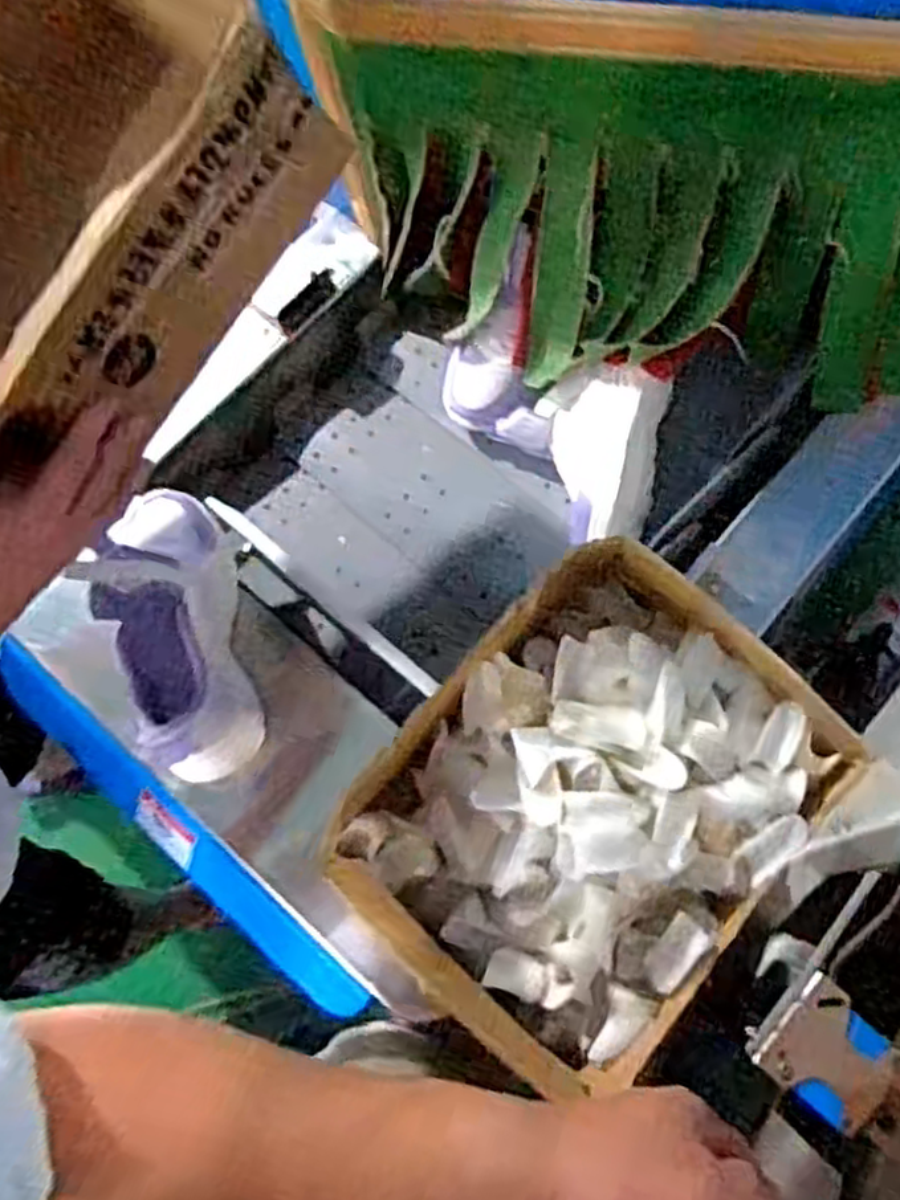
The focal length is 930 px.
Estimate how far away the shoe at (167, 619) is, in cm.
73.5
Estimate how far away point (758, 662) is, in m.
0.61
